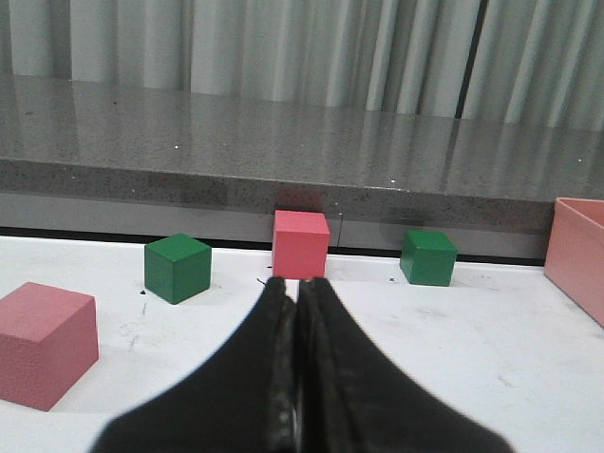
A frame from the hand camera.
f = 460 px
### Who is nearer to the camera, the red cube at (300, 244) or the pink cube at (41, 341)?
pink cube

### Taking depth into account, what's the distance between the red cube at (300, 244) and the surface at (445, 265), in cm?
17.2

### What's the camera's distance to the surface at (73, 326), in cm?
34.4

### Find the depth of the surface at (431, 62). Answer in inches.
45.8

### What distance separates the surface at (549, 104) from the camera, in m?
1.205

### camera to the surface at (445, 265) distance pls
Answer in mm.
542

